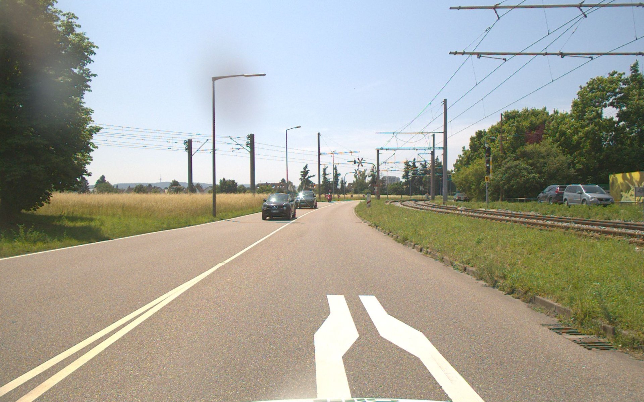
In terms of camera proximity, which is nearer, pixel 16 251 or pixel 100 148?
pixel 16 251

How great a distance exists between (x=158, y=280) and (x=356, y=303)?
13.5ft

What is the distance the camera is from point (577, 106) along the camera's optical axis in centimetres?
6190

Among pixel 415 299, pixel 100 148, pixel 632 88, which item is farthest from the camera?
pixel 632 88

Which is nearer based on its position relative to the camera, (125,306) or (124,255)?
(125,306)

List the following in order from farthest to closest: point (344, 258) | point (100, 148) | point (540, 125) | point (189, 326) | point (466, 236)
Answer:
1. point (540, 125)
2. point (100, 148)
3. point (466, 236)
4. point (344, 258)
5. point (189, 326)

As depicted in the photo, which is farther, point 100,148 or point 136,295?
point 100,148

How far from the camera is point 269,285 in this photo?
9564mm

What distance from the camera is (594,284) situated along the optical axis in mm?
7704

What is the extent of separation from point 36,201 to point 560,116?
2289 inches

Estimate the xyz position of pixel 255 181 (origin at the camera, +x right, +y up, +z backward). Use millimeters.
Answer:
(-7782, 1711, -58442)

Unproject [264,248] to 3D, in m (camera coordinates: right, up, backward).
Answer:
(-1.89, -1.45, -16.25)

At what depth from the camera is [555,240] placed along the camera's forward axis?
11116mm

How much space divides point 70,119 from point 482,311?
20427mm

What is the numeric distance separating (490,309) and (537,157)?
5742 centimetres

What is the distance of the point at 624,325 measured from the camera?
20.6 ft

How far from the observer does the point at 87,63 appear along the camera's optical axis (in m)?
21.4

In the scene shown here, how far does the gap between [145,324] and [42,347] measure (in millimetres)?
1237

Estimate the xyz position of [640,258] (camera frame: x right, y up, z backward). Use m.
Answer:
(4.96, -0.91, -8.57)

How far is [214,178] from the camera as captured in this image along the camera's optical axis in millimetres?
34467

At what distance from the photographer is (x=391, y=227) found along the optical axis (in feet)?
73.7

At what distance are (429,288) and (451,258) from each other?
3.47 meters

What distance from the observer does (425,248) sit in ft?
50.7
